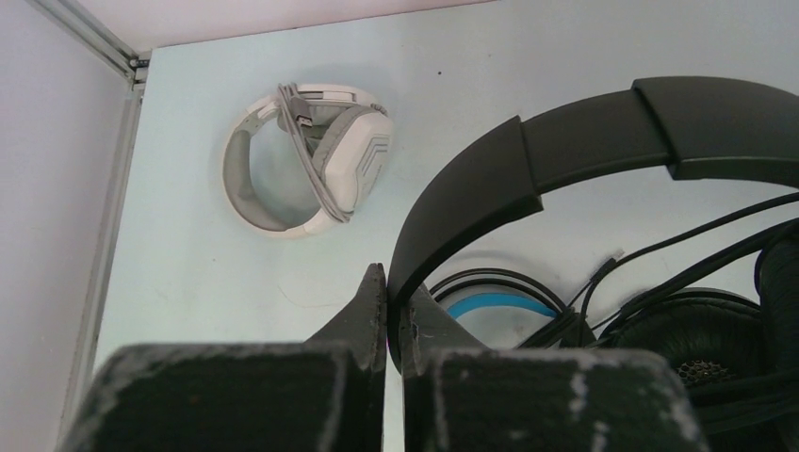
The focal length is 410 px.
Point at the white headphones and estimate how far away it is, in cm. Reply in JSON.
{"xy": [339, 126], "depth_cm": 41.0}
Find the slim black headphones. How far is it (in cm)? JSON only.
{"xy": [706, 126], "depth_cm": 7.1}
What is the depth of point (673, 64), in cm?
48.5
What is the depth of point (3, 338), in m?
0.458
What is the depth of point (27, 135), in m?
0.496
